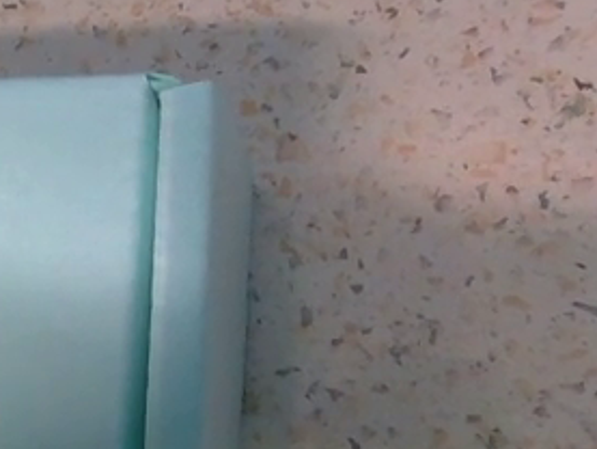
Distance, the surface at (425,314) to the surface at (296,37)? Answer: 49 millimetres.
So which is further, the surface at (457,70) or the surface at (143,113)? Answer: The surface at (457,70).
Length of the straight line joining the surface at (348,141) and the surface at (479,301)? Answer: 32 millimetres.
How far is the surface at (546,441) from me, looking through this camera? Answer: 123 millimetres.
